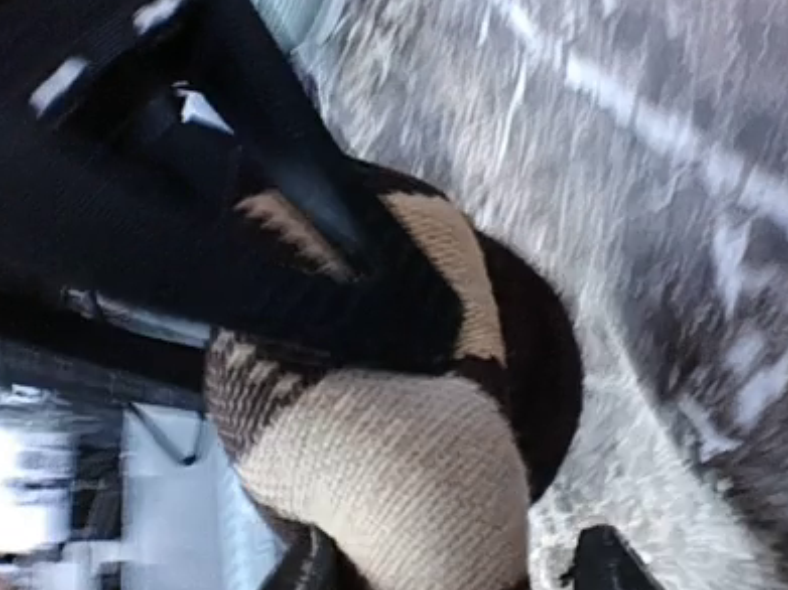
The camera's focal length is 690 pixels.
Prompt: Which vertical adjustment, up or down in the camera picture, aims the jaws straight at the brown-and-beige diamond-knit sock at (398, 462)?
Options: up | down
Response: up

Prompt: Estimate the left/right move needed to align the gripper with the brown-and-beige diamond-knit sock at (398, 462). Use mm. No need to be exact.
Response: 8 mm left

